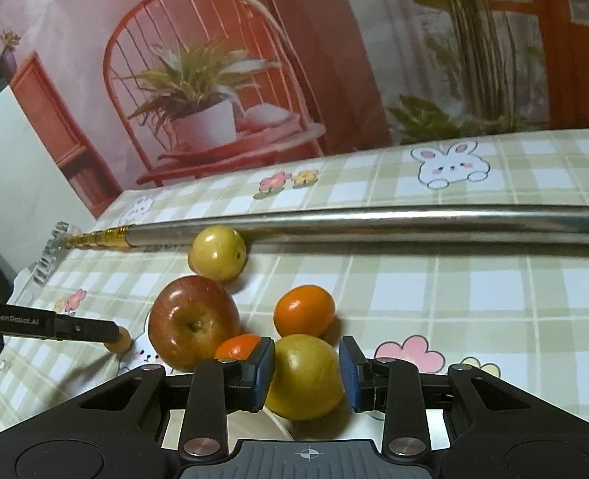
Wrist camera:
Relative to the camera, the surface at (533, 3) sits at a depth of 33.7 cm.
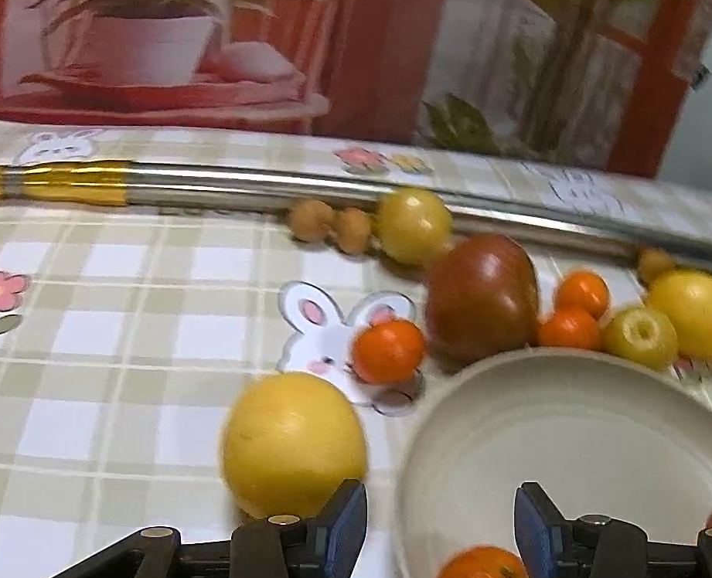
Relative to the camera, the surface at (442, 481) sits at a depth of 22.8 cm.
